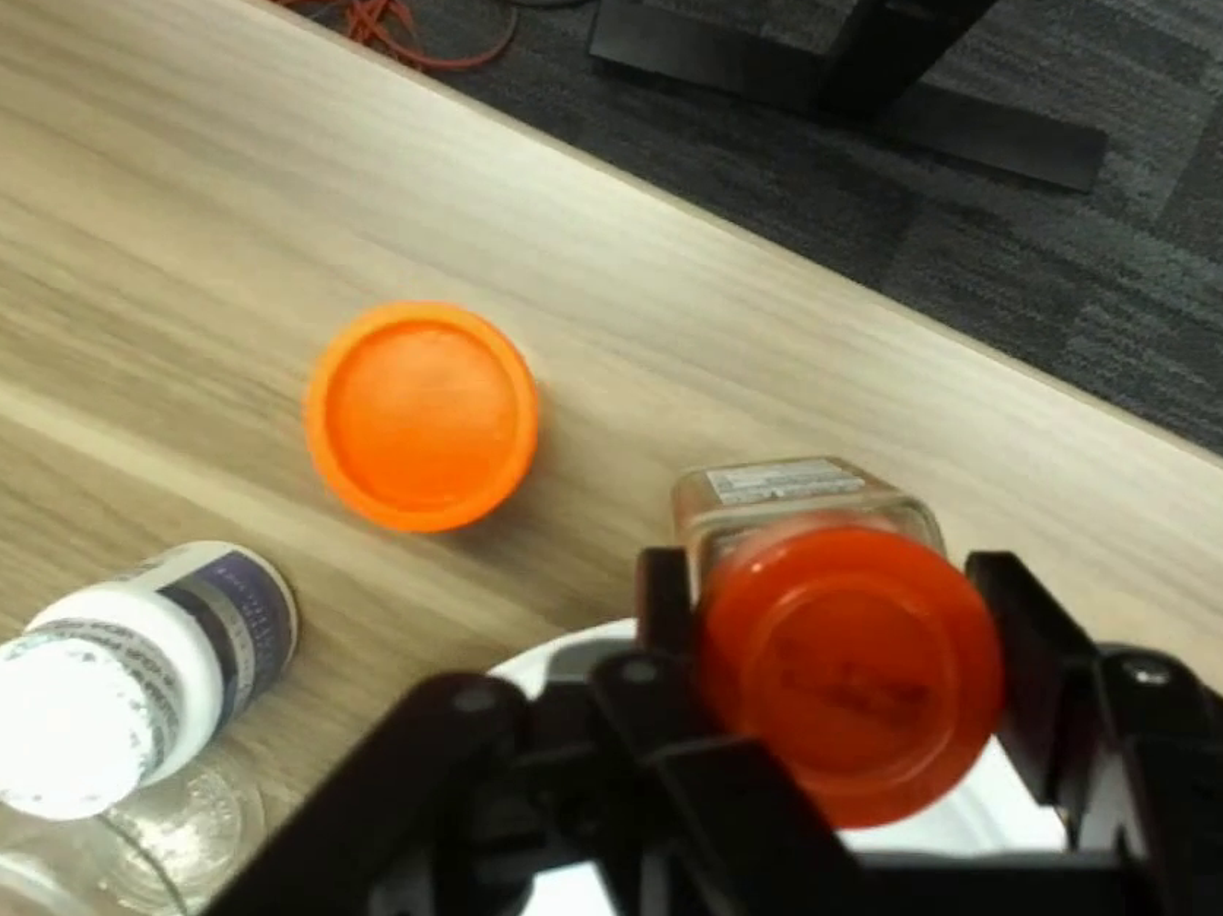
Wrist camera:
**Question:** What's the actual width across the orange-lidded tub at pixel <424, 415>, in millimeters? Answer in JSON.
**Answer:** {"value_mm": 52}

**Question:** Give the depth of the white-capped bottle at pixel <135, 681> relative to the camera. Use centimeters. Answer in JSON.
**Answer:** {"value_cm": 21.8}

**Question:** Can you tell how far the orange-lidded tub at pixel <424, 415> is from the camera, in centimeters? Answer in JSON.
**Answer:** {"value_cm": 24.0}

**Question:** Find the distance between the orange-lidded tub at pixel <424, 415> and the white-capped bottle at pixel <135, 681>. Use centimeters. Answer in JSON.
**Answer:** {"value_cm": 8.1}

